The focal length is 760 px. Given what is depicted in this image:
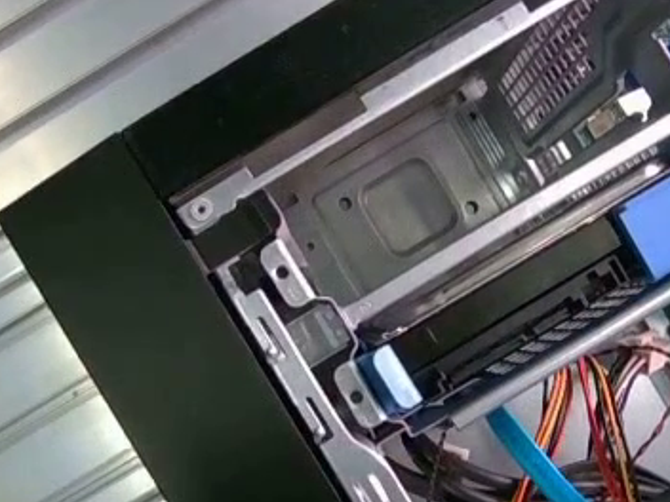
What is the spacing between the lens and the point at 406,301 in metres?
0.195

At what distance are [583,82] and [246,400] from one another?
0.532 feet

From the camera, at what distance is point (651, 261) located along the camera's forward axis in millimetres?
189

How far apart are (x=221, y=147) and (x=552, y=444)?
0.553 feet

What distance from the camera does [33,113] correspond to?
0.356 meters

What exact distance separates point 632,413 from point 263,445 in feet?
0.734

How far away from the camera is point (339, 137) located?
182 millimetres

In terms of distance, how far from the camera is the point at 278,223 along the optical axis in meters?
0.182

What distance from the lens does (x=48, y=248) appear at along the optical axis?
0.174 meters

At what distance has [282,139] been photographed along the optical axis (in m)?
0.181

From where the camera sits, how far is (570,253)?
0.194 metres

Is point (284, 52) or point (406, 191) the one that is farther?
point (406, 191)

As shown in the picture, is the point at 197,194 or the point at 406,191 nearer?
the point at 197,194

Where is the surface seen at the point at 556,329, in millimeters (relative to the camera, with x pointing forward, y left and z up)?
(195, -57, -21)

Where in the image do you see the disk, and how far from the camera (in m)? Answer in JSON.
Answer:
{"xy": [532, 341], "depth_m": 0.194}

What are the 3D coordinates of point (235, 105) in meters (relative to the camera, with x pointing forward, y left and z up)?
(0.176, 0.023, 0.033)

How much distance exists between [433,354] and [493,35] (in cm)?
7.8

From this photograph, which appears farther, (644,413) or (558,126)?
(644,413)
